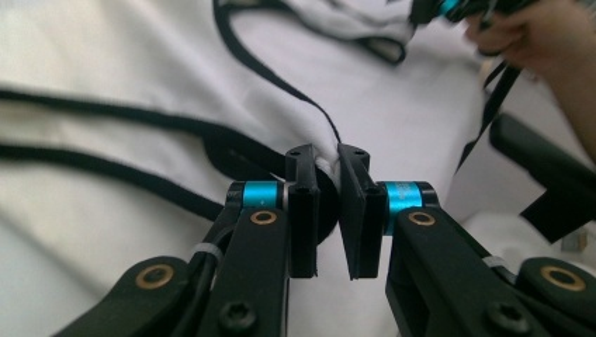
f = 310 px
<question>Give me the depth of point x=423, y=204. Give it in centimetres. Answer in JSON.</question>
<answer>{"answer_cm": 8.0}</answer>
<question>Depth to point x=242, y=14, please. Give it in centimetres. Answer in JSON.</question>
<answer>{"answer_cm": 23.6}</answer>
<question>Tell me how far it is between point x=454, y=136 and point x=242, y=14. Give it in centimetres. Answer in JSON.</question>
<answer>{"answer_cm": 18.9}</answer>
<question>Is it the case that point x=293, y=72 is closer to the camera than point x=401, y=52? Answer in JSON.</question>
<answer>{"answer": true}</answer>
